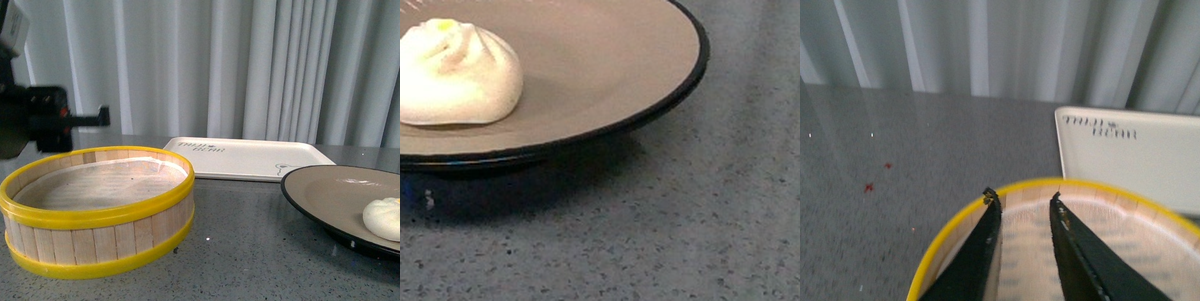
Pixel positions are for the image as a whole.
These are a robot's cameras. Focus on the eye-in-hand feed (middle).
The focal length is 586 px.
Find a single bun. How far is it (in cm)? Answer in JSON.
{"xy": [449, 72], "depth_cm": 22.3}
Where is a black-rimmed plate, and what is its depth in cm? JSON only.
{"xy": [585, 33], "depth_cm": 31.5}
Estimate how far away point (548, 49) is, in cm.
31.8
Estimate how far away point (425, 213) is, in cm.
23.2
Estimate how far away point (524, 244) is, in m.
0.217
